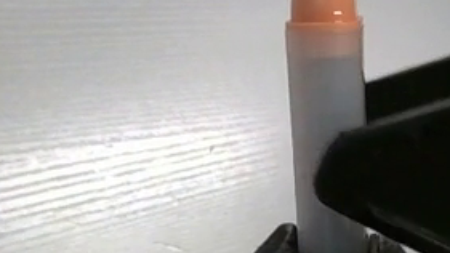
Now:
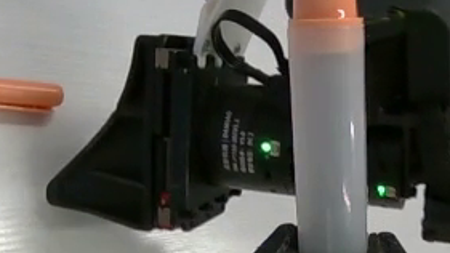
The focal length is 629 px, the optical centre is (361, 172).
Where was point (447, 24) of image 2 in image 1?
moved
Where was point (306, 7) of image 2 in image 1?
moved
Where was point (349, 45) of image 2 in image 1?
moved
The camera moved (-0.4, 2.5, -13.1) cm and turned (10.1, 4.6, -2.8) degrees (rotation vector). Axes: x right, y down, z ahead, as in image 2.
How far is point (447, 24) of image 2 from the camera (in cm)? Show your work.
In image 1: it moved, so can't triangulate
Depth by eye ≈ 24.4 cm
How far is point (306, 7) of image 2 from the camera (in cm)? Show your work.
In image 1: it moved, so can't triangulate
Depth by eye ≈ 11.5 cm
